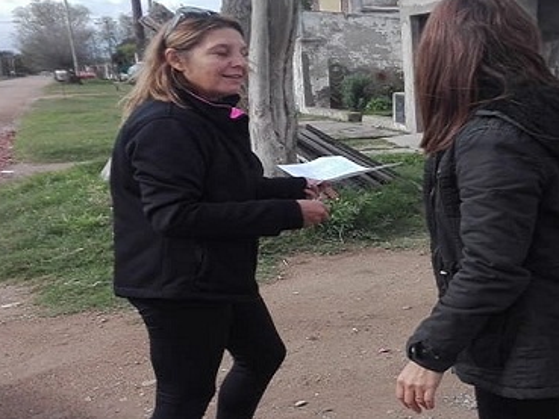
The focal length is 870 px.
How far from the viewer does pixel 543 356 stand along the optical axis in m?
1.84

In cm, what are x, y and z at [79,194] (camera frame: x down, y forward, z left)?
(-17, 1012, 221)

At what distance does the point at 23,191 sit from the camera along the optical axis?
11.5 m

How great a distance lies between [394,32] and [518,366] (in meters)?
22.2

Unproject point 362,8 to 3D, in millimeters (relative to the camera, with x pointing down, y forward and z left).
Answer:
(-6896, 29749, -2862)

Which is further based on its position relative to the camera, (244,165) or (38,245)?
(38,245)

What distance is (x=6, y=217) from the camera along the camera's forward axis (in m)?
9.92

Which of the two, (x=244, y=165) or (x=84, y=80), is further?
(x=84, y=80)

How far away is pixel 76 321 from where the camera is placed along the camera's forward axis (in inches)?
229

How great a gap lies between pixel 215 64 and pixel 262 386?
1134mm

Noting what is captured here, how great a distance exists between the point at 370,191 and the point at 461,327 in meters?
6.29

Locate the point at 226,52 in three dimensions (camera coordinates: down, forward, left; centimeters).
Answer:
(-46, 258, 15)

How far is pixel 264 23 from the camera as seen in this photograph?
7.22 metres

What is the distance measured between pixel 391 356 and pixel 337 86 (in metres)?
18.7

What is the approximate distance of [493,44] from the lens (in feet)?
6.17

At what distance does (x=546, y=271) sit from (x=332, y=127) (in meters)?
17.0

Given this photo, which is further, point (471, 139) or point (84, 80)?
point (84, 80)

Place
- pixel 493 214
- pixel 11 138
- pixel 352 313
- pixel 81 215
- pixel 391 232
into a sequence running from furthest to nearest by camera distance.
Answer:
pixel 11 138, pixel 81 215, pixel 391 232, pixel 352 313, pixel 493 214

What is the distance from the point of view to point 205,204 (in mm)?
2434

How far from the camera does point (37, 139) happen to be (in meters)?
19.8

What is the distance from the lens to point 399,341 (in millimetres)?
4785

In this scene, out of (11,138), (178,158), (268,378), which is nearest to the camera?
(178,158)

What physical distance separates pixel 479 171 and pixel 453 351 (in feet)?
1.31
